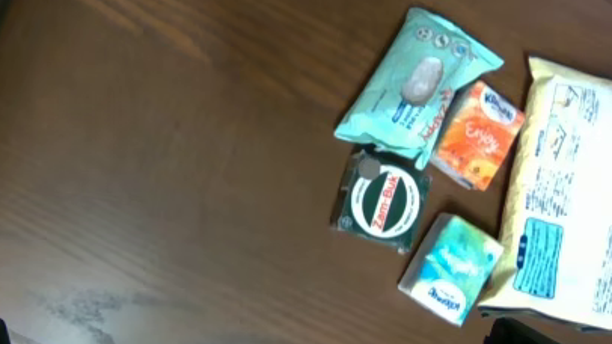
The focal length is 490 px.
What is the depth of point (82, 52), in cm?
37.6
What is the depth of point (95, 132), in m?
0.377
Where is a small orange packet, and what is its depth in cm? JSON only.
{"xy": [486, 121], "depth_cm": 38.3}
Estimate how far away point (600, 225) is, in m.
0.381
